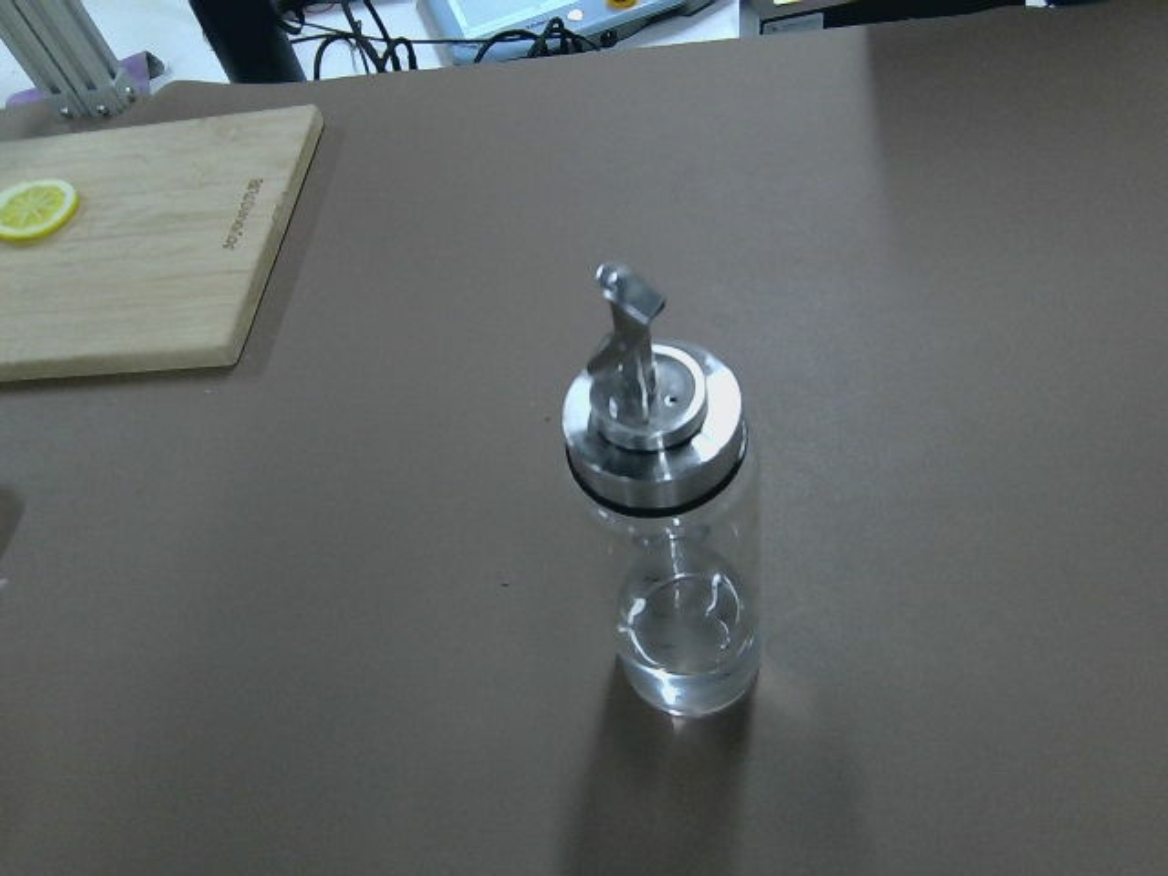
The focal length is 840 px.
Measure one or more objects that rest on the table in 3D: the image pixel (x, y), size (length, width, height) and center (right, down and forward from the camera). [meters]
- clear glass oil bottle: [656, 435]; [0.053, 0.053, 0.204]; [0.029, 0.035, 0.277] m

